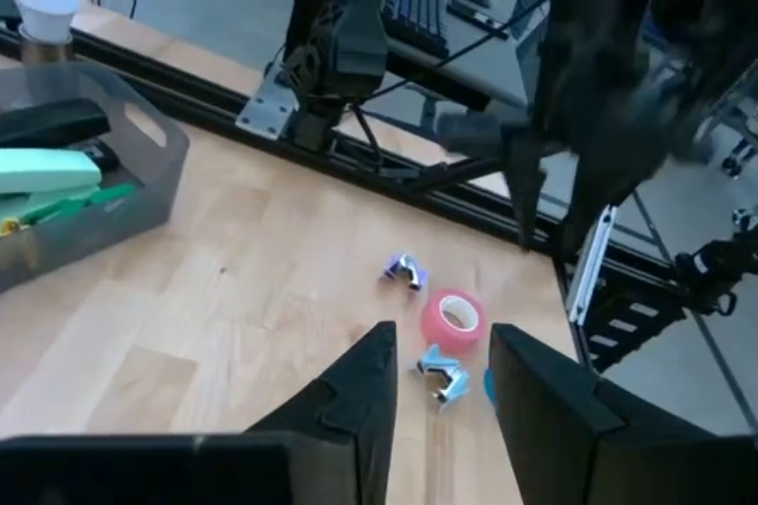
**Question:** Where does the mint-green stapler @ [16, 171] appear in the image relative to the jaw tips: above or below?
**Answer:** above

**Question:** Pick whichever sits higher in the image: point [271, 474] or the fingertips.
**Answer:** the fingertips

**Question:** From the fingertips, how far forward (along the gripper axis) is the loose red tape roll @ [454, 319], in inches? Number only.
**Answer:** 12.1

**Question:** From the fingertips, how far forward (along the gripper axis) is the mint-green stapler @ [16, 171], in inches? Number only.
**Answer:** 9.0

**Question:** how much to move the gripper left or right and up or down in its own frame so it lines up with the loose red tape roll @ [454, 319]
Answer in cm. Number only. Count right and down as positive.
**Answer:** [+4.4, +15.6]

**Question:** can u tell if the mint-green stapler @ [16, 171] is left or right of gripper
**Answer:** left

